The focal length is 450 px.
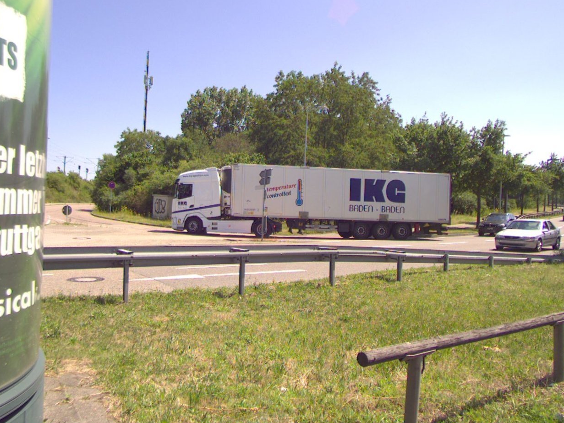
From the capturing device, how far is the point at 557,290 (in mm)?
8922

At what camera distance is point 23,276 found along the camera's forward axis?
8.73 m

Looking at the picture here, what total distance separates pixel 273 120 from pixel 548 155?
5257 centimetres

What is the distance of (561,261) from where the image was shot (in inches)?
559

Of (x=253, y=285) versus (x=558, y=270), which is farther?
(x=558, y=270)

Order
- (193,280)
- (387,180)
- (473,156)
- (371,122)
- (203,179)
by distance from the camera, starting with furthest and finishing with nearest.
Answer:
(371,122) → (473,156) → (387,180) → (203,179) → (193,280)

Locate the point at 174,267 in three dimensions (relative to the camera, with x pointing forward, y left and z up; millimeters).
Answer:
(10861, 2662, -1331)

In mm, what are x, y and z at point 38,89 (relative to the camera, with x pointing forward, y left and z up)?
(2035, 1167, 564)

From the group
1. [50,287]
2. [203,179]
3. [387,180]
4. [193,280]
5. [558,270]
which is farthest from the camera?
[387,180]

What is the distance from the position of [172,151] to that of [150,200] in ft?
30.1

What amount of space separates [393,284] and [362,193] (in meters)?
19.0

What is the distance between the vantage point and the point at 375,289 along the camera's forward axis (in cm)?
839

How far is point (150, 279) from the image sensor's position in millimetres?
8860

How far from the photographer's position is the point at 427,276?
384 inches

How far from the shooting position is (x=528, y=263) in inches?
517

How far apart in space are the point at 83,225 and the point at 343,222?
15051 millimetres

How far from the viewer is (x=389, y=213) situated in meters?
28.0

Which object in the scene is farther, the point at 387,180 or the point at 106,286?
the point at 387,180

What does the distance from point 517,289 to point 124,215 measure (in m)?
30.7

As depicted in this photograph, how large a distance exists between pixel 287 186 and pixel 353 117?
2083 centimetres

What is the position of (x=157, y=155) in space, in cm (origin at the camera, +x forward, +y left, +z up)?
(5175, 1472, 636)

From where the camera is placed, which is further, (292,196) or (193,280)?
(292,196)

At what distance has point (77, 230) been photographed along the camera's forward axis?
2134cm
